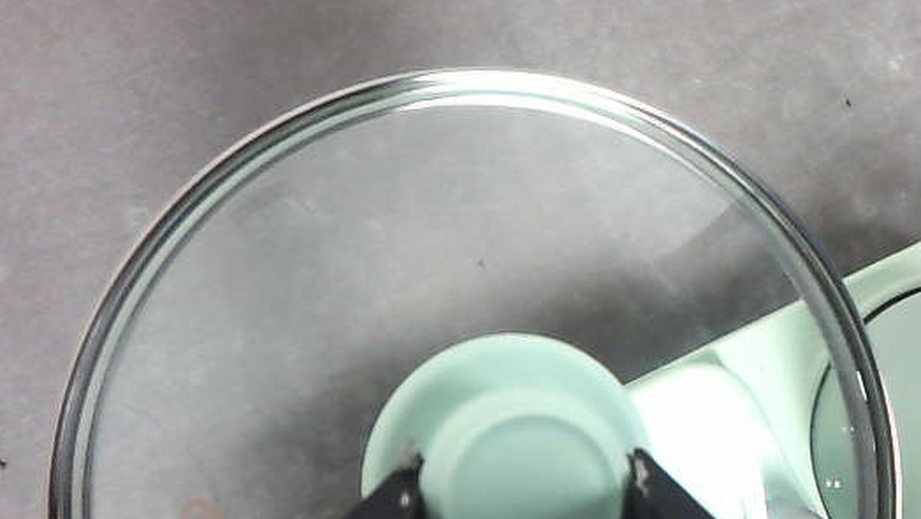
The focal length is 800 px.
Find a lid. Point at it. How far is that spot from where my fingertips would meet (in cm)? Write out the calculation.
Where the fingertips would meet: pixel (532, 479), depth ~ 12.3 cm
Lid: pixel (417, 215), depth ~ 40.1 cm
Ahead = object depth - fingertip depth = 40.1 - 12.3 = 27.8 cm
Right of the fingertips ~ -5.6 cm
Down from the fingertips ~ -6.6 cm
Total distance = sqrt(ahead**2 + right**2 + down**2) = sqrt(27.8**2 + (-5.6)**2 + (-6.6)**2) = 29.1 cm
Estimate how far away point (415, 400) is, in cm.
12.7
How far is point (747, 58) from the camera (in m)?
0.442
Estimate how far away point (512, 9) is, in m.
0.433
